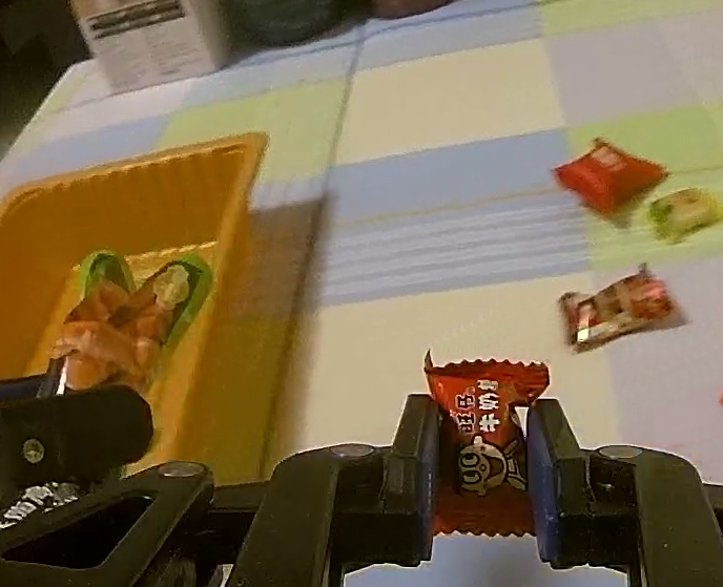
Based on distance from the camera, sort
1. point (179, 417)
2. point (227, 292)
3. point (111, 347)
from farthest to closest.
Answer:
1. point (227, 292)
2. point (179, 417)
3. point (111, 347)

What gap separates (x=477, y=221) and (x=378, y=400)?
5.51 inches

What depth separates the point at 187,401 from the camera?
1.134 ft

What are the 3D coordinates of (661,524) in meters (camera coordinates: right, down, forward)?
(0.031, 0.025, 0.076)

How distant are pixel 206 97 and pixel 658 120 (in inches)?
16.69

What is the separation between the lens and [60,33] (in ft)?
3.272

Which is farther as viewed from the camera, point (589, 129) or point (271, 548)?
point (589, 129)

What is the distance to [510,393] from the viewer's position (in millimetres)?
140

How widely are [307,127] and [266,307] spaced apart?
8.13 inches

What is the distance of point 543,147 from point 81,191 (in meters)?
0.325

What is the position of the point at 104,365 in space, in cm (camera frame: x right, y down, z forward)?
(-6.8, 2.0, 20.1)

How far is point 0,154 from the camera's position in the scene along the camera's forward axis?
1.109m

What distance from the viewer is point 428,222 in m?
0.486

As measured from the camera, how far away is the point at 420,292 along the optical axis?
0.441 metres

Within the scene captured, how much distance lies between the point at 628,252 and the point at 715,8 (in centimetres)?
31.0

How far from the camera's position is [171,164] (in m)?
0.517

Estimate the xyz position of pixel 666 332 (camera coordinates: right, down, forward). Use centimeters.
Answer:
(14.7, 2.0, 36.2)

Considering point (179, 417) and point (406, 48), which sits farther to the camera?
point (406, 48)

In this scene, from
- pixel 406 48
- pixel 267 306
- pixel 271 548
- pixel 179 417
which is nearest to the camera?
pixel 271 548

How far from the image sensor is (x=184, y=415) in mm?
339

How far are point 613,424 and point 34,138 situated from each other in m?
0.686

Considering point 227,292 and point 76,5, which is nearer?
point 227,292

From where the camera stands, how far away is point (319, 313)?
0.455 m
